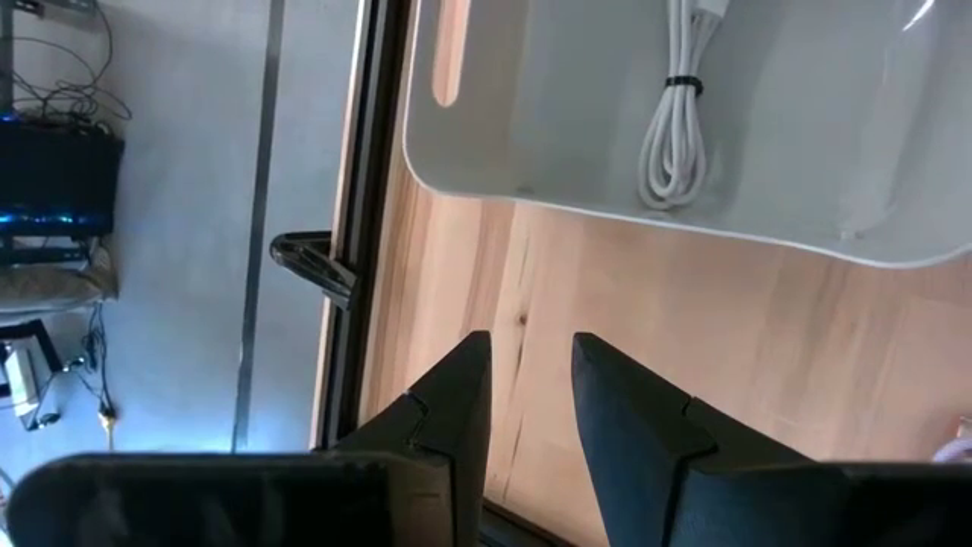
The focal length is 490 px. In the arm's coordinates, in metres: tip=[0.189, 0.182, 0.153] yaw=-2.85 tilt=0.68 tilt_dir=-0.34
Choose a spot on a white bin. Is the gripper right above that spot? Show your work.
White bin: pixel (836, 101)
Spot straight below the gripper: (683, 324)
Gap right in the picture ≈ 0.062 m
Gap up in the picture ≈ 0.093 m
Picture right, in the arm's axes = (cos(yaw), sin(yaw)) = (cos(-2.85), sin(-2.85)) = (-0.958, -0.287)
Picture up, in the arm's axes = (-sin(yaw), cos(yaw)) = (0.287, -0.958)
Move = gap right * picture right + gap up * picture up = 0.062 * (-0.958, -0.287) + 0.093 * (0.287, -0.958) = (-0.033, -0.107) m
New position = tip + move = (0.189, 0.182) + (-0.033, -0.107) = (0.156, 0.075) m
Distance to move = sqrt((-0.033)^2 + (-0.107)^2) = 0.112 m
Lined up (within 0.02 m)? 0.112 >= 0.02, so no
